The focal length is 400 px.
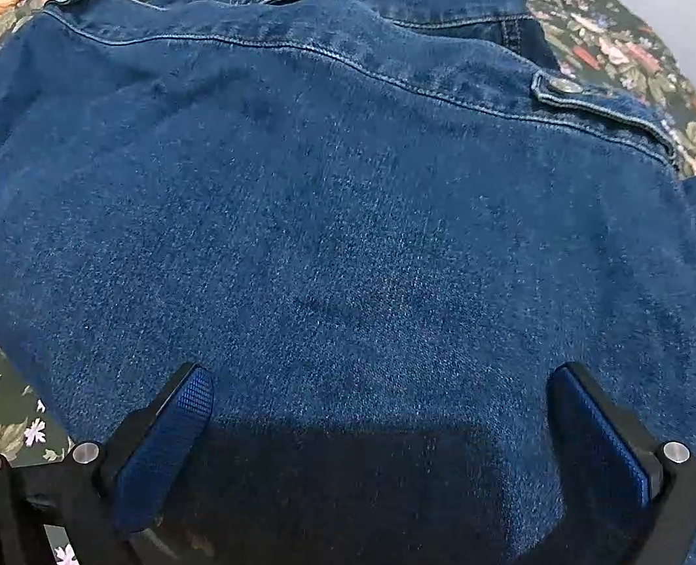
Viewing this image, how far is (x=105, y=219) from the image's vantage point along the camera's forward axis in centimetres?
12.7

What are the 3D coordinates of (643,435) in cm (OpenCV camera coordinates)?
(6.3, 3.5, 6.6)

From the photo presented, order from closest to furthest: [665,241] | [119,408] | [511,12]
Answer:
[119,408] < [665,241] < [511,12]

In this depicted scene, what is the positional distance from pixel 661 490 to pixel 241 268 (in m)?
0.12

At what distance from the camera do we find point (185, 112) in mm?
147

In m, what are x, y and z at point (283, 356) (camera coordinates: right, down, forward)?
(-0.019, 0.021, 0.113)

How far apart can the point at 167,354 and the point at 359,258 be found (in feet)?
0.22

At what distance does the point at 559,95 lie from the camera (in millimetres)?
146

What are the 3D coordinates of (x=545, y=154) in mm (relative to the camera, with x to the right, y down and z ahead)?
(79, -50, 141)

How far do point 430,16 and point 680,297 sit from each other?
187 millimetres

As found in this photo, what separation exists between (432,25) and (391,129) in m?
0.09

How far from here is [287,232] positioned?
0.13m

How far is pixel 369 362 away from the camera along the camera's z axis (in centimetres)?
11.2

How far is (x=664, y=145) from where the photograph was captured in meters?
0.14

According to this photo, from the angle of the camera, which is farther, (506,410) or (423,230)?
(423,230)

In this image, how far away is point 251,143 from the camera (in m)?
0.14

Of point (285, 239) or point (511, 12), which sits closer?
point (285, 239)

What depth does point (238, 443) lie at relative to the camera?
0.341 ft

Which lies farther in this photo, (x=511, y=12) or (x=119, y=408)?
(x=511, y=12)

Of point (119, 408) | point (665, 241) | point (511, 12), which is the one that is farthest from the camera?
point (511, 12)

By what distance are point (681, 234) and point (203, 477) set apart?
20.0cm

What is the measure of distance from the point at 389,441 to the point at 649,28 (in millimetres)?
566

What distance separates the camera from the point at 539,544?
0.09 metres
